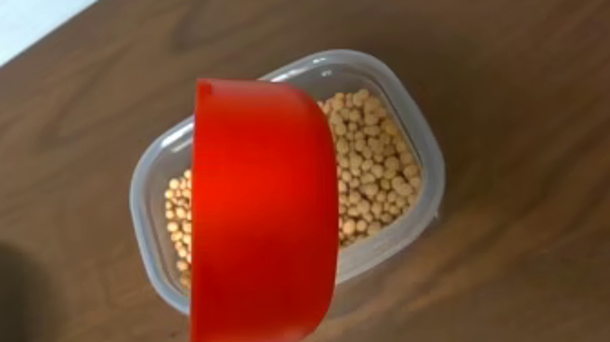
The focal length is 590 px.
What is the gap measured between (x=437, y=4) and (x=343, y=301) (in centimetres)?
20.0

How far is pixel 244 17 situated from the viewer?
1.475ft

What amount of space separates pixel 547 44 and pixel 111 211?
296 millimetres

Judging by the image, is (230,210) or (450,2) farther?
(450,2)

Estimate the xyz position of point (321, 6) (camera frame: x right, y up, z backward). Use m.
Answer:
(0.009, 0.114, -0.435)

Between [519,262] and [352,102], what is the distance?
0.400ft

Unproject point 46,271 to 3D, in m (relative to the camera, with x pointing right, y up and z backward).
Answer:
(-0.191, -0.074, -0.409)

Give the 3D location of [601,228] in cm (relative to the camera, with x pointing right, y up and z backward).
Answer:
(14.8, -3.1, -33.1)

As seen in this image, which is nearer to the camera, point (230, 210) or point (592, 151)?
point (230, 210)

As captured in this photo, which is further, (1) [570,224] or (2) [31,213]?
(2) [31,213]

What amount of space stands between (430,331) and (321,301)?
0.25m

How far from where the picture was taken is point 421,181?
29.2 cm

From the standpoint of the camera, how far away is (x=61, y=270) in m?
0.41

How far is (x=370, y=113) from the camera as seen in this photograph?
0.33 meters

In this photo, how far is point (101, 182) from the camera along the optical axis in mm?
427

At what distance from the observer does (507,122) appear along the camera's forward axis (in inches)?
14.39

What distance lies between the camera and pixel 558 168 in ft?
1.14

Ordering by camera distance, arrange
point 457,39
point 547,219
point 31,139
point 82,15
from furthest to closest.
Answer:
point 82,15
point 31,139
point 457,39
point 547,219

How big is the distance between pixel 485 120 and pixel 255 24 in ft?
0.58

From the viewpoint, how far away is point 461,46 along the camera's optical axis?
0.39m

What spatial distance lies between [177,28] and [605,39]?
28.2cm

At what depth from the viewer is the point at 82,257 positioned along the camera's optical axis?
15.97 inches

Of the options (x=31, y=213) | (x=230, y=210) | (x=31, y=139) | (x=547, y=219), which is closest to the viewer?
(x=230, y=210)
